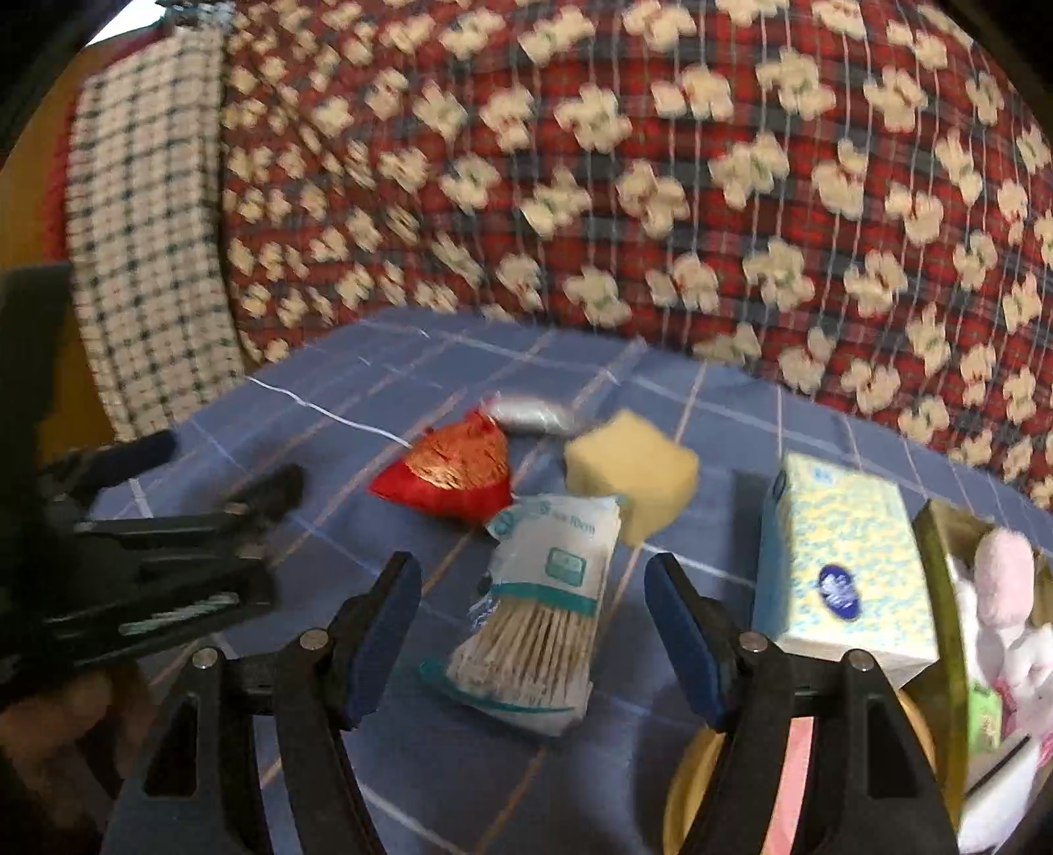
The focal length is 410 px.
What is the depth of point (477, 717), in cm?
14.1
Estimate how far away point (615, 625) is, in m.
0.179
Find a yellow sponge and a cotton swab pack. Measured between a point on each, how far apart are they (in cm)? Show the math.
Yellow sponge: at (626, 458), depth ≈ 22.1 cm
Cotton swab pack: at (524, 666), depth ≈ 13.8 cm
Gap across the image ≈ 9.6 cm
Depth gap = 22.1 - 13.8 = 8.3 cm
Distance = sqrt(gap across the image^2 + depth gap^2) = sqrt(9.6^2 + 8.3^2) = 12.7 cm
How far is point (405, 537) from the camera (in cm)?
21.7
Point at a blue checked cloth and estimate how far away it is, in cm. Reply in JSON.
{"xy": [447, 779], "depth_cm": 11.8}
